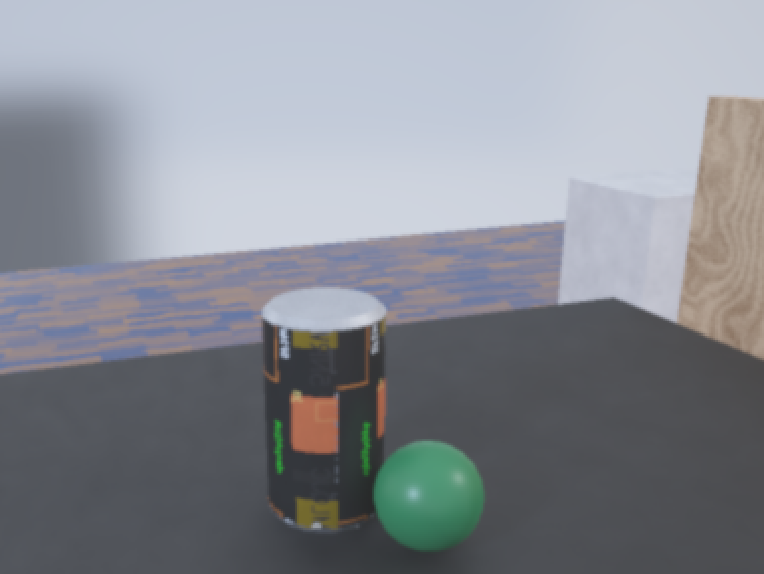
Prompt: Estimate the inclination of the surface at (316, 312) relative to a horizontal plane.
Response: 1°

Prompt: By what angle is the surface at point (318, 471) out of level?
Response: 90°

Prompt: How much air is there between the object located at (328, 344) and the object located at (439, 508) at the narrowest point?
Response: 5 mm

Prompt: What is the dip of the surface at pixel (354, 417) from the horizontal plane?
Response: 90°

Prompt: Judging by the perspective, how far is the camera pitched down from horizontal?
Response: 16°

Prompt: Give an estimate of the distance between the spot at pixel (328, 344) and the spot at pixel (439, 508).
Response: 97 mm

